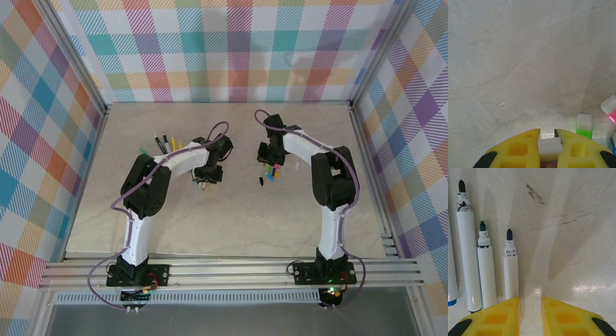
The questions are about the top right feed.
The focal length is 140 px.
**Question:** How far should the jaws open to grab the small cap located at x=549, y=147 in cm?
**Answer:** 1.2 cm

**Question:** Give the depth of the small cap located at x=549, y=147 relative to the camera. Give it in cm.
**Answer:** 6.8 cm

